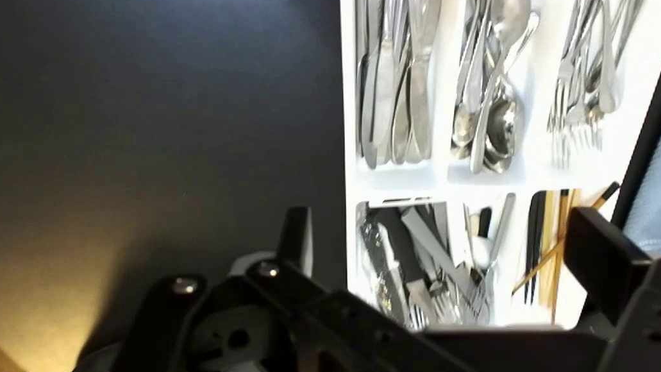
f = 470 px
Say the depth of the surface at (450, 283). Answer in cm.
54.3 cm
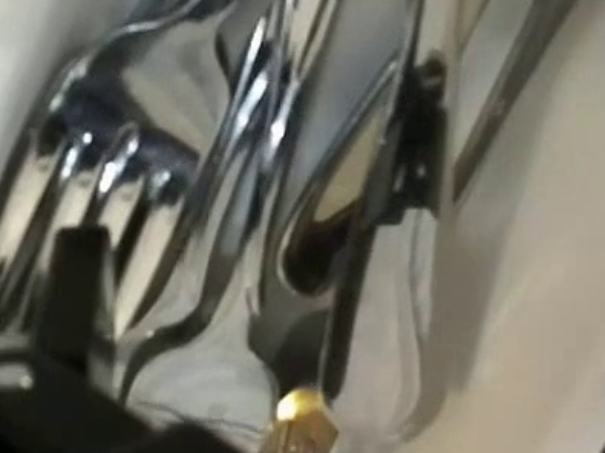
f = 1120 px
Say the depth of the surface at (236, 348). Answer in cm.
18.8 cm
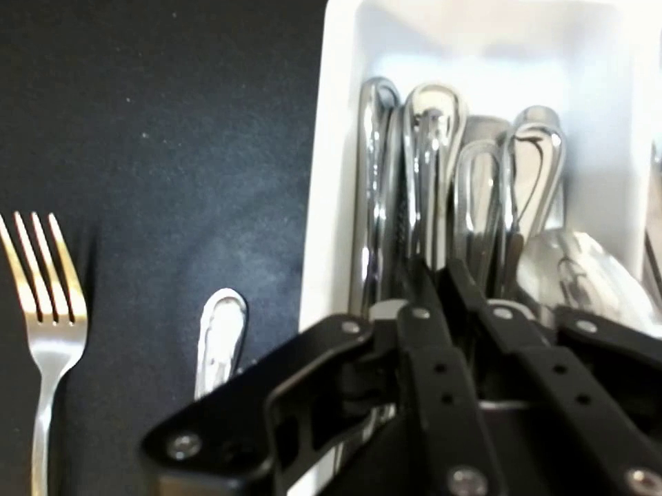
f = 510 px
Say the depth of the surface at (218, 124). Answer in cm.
20.6 cm
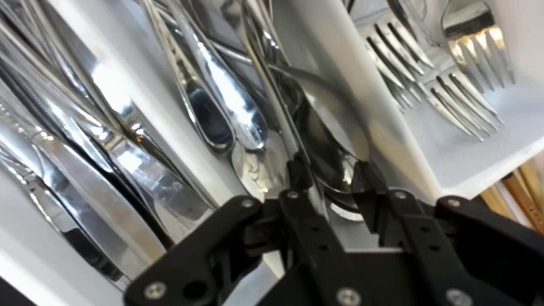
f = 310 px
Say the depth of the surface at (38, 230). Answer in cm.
15.7 cm
